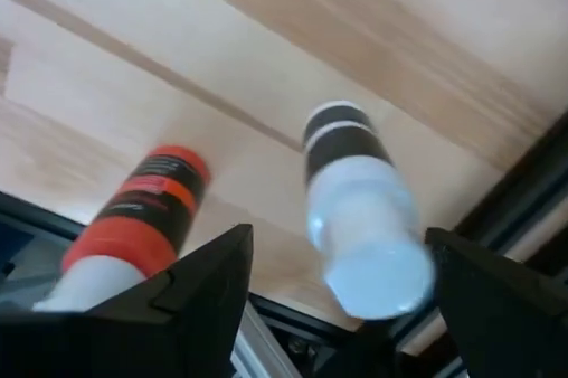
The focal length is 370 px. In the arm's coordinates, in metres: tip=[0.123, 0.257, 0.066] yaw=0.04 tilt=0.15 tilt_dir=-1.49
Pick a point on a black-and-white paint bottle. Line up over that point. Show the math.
Black-and-white paint bottle: pixel (357, 226)
Spot straight below the gripper: (343, 241)
Gap right in the image ~ 0.002 m
Gap up in the image ~ 0.012 m
Image right, in the arm's axes = (cos(yaw), sin(yaw)) = (cos(0.04), sin(0.04)) = (0.999, 0.040)
Image up, in the arm's axes = (-sin(yaw), cos(yaw)) = (-0.040, 0.999)
Move = gap right * image right + gap up * image up = 0.002 * (0.999, 0.040) + 0.012 * (-0.040, 0.999) = (0.002, 0.012) m
New position = tip + move = (0.123, 0.257) + (0.002, 0.012) = (0.125, 0.269) m
Length of the move = sqrt(0.002**2 + 0.012**2) = 0.012 m
Lined up before the move (within 0.02 m)? 0.012 < 0.02, so yes
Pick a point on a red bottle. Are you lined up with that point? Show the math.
Red bottle: pixel (134, 232)
Spot straight below the gripper: (343, 241)
Gap right in the image ~ -0.068 m
Gap up in the image ~ -0.005 m (measured parallel to the ground, though from here the point appears above the landing spot)
Image right, in the arm's axes = (cos(yaw), sin(yaw)) = (cos(0.04), sin(0.04)) = (0.999, 0.040)
Image up, in the arm's axes = (-sin(yaw), cos(yaw)) = (-0.040, 0.999)
Move = gap right * image right + gap up * image up = -0.068 * (0.999, 0.040) + (-0.005) * (-0.040, 0.999) = (-0.068, -0.008) m
New position = tip + move = (0.123, 0.257) + (-0.068, -0.008) = (0.055, 0.249) m
Length of the move = sqrt((-0.068)**2 + (-0.008)**2) = 0.068 m
Lined up (within 0.02 m)? 0.068 >= 0.02, so no
